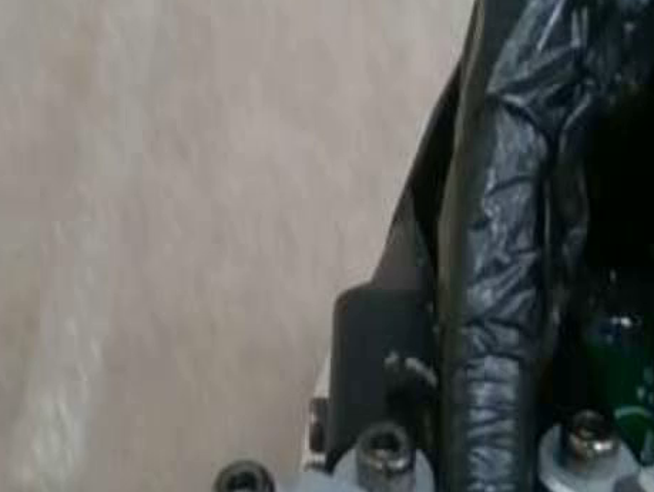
distance camera the spot at pixel <356, 43>
I need it in centimetres.
Answer:
52 centimeters
distance camera the spot at pixel <292, 99>
I need it in centimetres.
Answer:
50 centimeters
distance camera the spot at pixel <163, 93>
I need it in centimetres.
Answer:
51 centimeters
